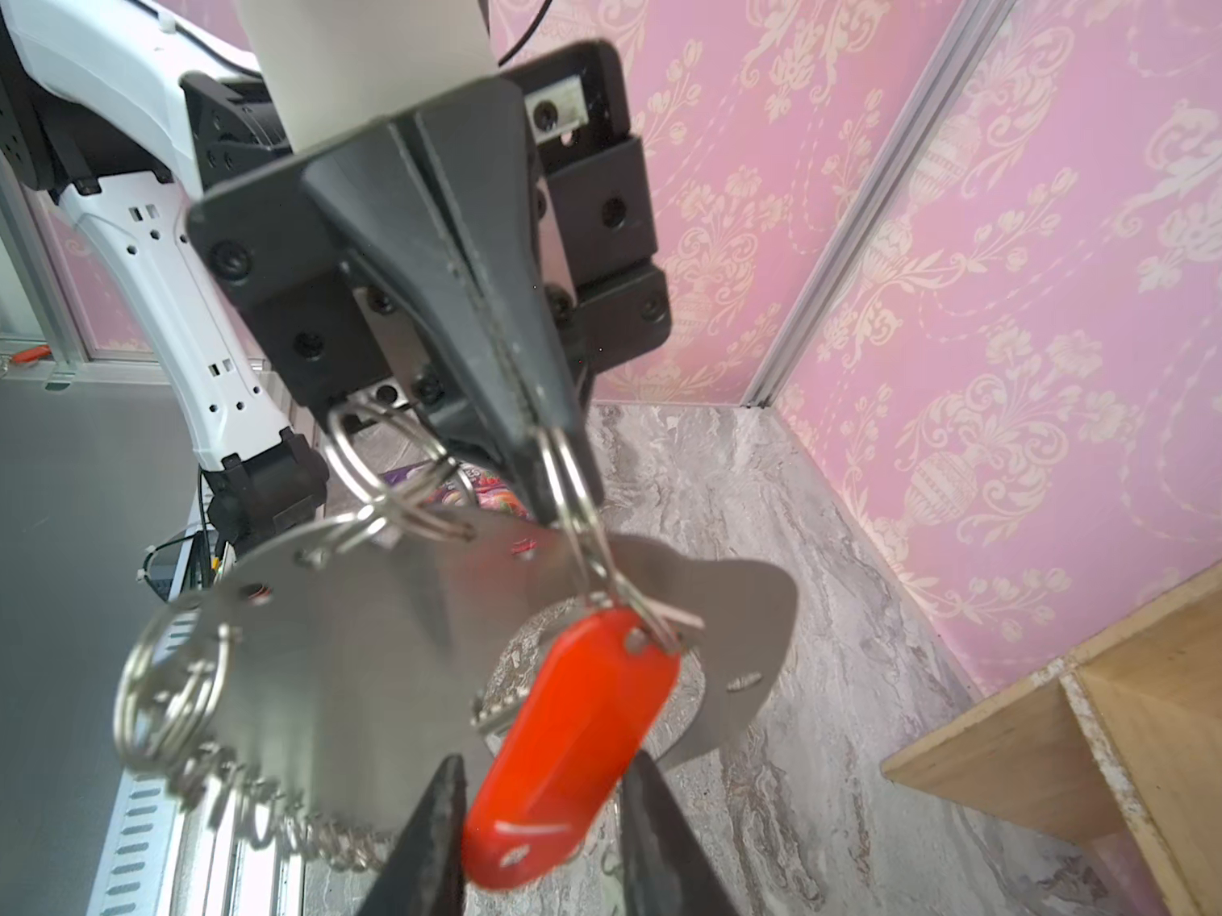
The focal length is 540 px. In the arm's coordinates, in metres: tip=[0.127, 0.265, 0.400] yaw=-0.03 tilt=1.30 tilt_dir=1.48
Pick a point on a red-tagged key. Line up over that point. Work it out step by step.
Red-tagged key: at (519, 848)
Where the gripper would land: (537, 782)
Gap right in the picture ≈ -0.005 m
Gap up in the picture ≈ -0.011 m
Picture right, in the arm's axes = (cos(yaw), sin(yaw)) = (cos(-0.03), sin(-0.03)) = (1.000, -0.030)
Picture up, in the arm's axes = (-sin(yaw), cos(yaw)) = (0.030, 1.000)
Move = gap right × picture right + gap up × picture up = -0.005 × (1.000, -0.030) + (-0.011) × (0.030, 1.000) = (-0.005, -0.011) m
Target = tip + move = (0.127, 0.265) + (-0.005, -0.011) = (0.122, 0.254) m
Length of the move = √((-0.005)² + (-0.011)²) = 0.012 m
Lined up before moving (within 0.02 m)? 0.012 < 0.02, so yes
